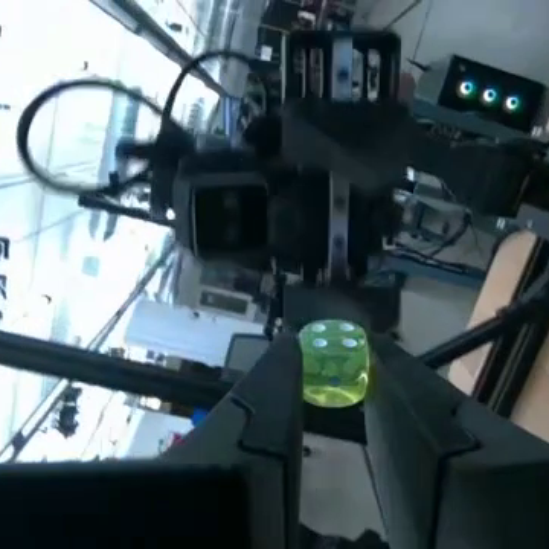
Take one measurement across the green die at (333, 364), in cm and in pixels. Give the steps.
True size ≈ 1.9 cm
Edges: (333, 319), (333, 407)
Apparent size = 407 - 319 = 88 px
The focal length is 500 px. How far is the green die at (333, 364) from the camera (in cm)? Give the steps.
Distance from the camera = focal length · true size / apparent size = 500 · 1.9 / 88 = 10.8 cm
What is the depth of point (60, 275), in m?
4.08
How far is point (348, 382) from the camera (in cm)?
10.0
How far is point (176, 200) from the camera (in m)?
0.25
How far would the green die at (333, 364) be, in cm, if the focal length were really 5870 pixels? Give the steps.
Distance from the camera = focal length · true size / apparent size = 5870 · 1.9 / 88 = 126.7 cm
